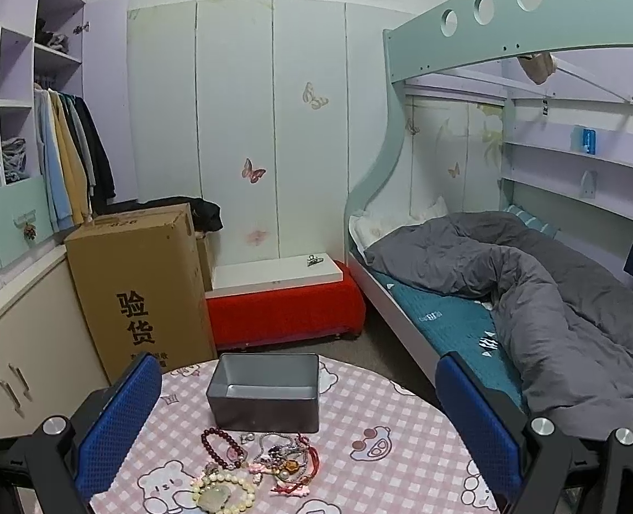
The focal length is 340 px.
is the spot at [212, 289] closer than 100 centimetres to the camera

No.

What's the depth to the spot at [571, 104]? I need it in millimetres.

Around 1391 millimetres.

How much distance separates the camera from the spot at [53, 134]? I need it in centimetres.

Around 95.4 centimetres.

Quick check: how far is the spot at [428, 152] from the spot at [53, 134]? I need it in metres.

Around 1.922 metres.

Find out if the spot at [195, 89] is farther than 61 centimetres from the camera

Yes.

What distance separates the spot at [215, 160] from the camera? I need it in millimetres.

Around 1661 millimetres.

